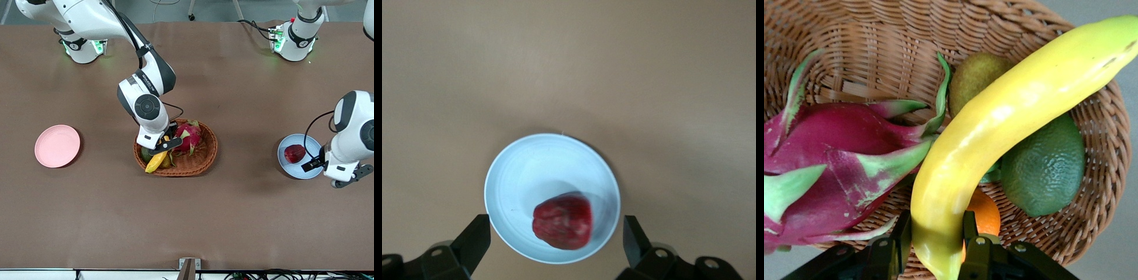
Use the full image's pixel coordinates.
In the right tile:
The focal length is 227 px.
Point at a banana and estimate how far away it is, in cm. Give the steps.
Position in the image: (998, 129)
Opposite edges: (915, 248), (1097, 22)
Size in the image = sqrt((1097 - 915)^2 + (248 - 22)^2) = 290 px
Actual size ≈ 17.2 cm
Distance = focal length * actual size / size in the image = 227 * 17.2 / 290 = 13.5 cm
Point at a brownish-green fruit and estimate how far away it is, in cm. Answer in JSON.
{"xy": [977, 72], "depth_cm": 16.3}
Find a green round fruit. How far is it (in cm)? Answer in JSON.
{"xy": [1044, 169], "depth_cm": 15.6}
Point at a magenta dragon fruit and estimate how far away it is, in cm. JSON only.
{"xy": [828, 146], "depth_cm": 14.4}
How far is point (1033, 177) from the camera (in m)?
0.160
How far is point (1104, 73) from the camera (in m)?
0.117
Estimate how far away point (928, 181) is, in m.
0.136
